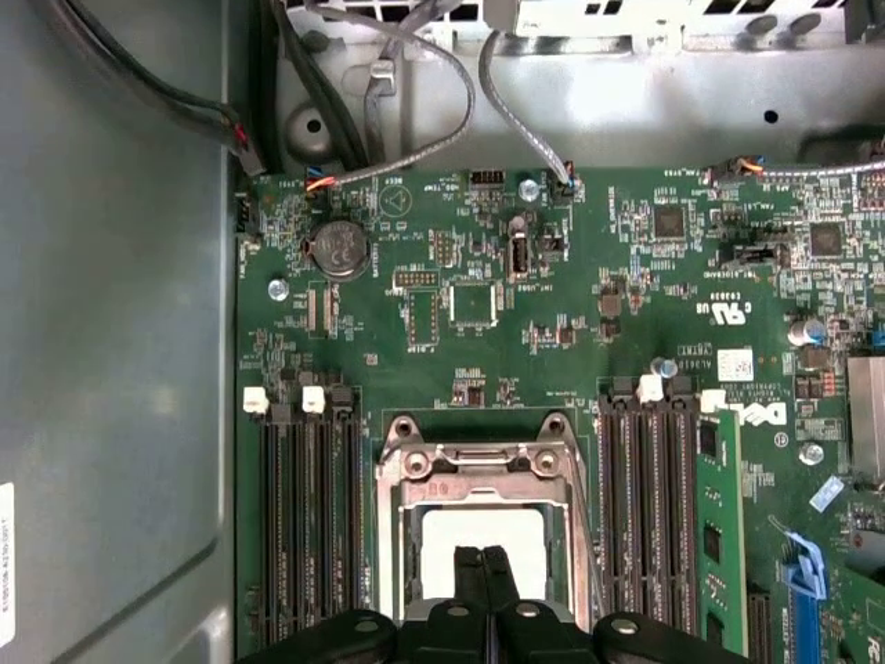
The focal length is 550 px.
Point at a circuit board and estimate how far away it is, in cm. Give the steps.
Location: (472, 303)
Endpoints: (238, 416), (848, 416)
Size in the image = 848 - 238 = 610 px
Actual size: about 22.5 cm
Distance = focal length * actual size / size in the image = 550 * 22.5 / 610 = 20.3 cm
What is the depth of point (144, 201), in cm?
15.1
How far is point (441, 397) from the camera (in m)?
0.202
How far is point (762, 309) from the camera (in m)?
0.201
